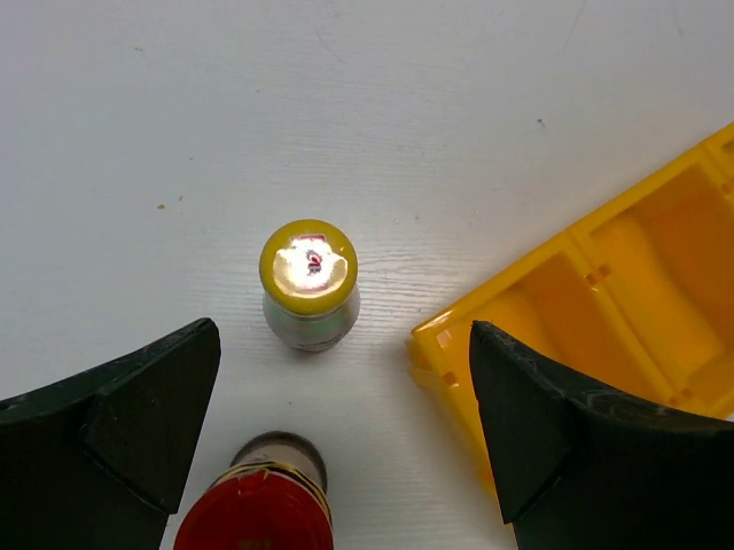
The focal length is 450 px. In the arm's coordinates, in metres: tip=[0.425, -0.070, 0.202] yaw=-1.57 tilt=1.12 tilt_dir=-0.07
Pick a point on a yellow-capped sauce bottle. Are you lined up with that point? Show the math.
Yellow-capped sauce bottle: pixel (306, 258)
Where the gripper would land if it went straight down: (319, 360)
Error right in the picture ≈ -0.012 m
Error up in the picture ≈ 0.022 m
Picture right, in the arm's axes = (cos(yaw), sin(yaw)) = (cos(-1.57), sin(-1.57)) = (0.001, -1.000)
Picture up, in the arm's axes = (-sin(yaw), cos(yaw)) = (1.000, 0.001)
Move = error right × picture right + error up × picture up = -0.012 × (0.001, -1.000) + 0.022 × (1.000, 0.001) = (0.022, 0.012) m
New position = tip + move = (0.425, -0.070) + (0.022, 0.012) = (0.447, -0.058) m
Length of the move = √(0.022² + 0.012²) = 0.025 m
Lined up (within 0.02 m)? 0.025 ≥ 0.02, so no
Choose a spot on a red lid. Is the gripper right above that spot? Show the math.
Red lid: pixel (260, 510)
Where the gripper would land if it went straight down: (319, 360)
Error right in the picture ≈ -0.028 m
Error up in the picture ≈ -0.068 m
Picture right, in the arm's axes = (cos(yaw), sin(yaw)) = (cos(-1.57), sin(-1.57)) = (0.001, -1.000)
Picture up, in the arm's axes = (-sin(yaw), cos(yaw)) = (1.000, 0.001)
Move = error right × picture right + error up × picture up = -0.028 × (0.001, -1.000) + (-0.068) × (1.000, 0.001) = (-0.068, 0.028) m
New position = tip + move = (0.425, -0.070) + (-0.068, 0.028) = (0.357, -0.042) m
Length of the move = √((-0.068)² + 0.028²) = 0.074 m
Lined up (within 0.02 m)? 0.074 ≥ 0.02, so no
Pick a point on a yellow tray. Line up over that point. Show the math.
Yellow tray: pixel (623, 298)
Where the gripper would land if it went straight down: (319, 360)
Error right in the picture ≈ 0.182 m
Error up in the picture ≈ 0.034 m
Picture right, in the arm's axes = (cos(yaw), sin(yaw)) = (cos(-1.57), sin(-1.57)) = (0.001, -1.000)
Picture up, in the arm's axes = (-sin(yaw), cos(yaw)) = (1.000, 0.001)
Move = error right × picture right + error up × picture up = 0.182 × (0.001, -1.000) + 0.034 × (1.000, 0.001) = (0.034, -0.182) m
New position = tip + move = (0.425, -0.070) + (0.034, -0.182) = (0.459, -0.252) m
Length of the move = √(0.034² + (-0.182)²) = 0.185 m
Already lined up (within 0.02 m)? 0.185 ≥ 0.02, so no
